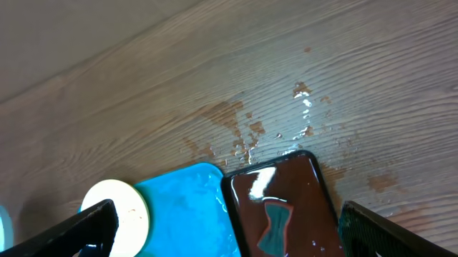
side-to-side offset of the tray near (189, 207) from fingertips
left 8.3 centimetres

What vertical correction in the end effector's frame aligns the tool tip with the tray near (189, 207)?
down 29.8 centimetres

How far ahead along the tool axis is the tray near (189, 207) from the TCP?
about 31.5 centimetres

